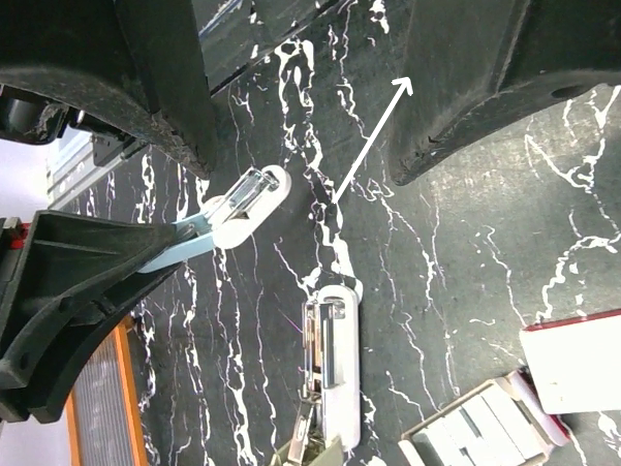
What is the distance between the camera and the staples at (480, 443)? 231 millimetres
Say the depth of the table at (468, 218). 248 millimetres
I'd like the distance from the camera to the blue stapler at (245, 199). 289 millimetres
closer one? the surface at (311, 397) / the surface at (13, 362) the surface at (13, 362)
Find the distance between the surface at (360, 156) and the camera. 300 millimetres
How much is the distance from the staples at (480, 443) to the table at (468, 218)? 117 millimetres
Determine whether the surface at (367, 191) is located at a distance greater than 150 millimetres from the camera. yes
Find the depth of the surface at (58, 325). 224 millimetres
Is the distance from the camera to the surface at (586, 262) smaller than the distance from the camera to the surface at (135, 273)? yes
